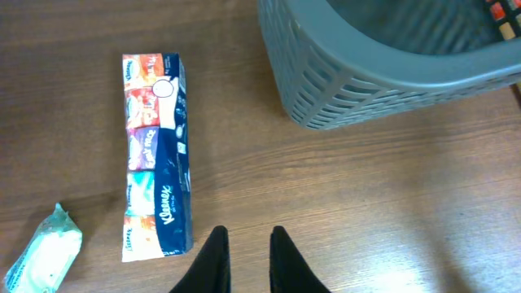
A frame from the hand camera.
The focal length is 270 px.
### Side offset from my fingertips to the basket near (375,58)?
0.051 metres right

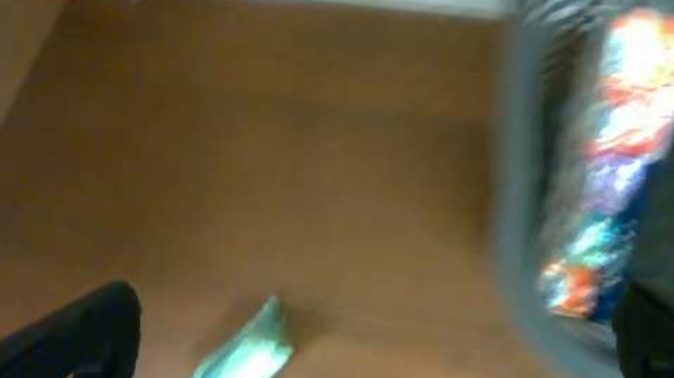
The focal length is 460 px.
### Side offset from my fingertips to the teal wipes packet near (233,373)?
0.156 metres left

